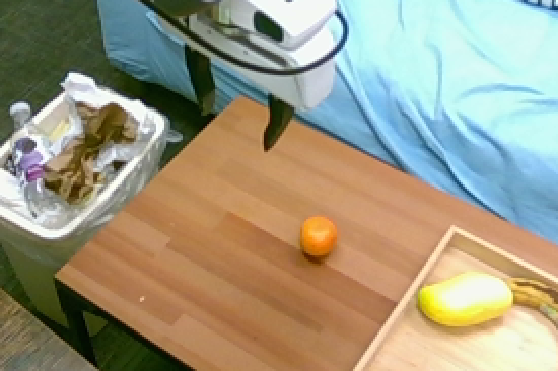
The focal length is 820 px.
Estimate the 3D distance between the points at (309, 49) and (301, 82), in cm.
3.9
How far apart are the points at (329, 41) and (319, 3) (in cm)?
3.7
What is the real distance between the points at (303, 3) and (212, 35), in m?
0.119
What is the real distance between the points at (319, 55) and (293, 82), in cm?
4.2
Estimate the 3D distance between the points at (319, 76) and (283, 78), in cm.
4.1
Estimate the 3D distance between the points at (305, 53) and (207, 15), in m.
0.124
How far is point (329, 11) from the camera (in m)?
0.721
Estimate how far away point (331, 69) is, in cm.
75.3
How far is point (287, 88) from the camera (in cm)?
77.2
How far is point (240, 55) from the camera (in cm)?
79.0
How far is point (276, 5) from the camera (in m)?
0.709
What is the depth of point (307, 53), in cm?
72.1
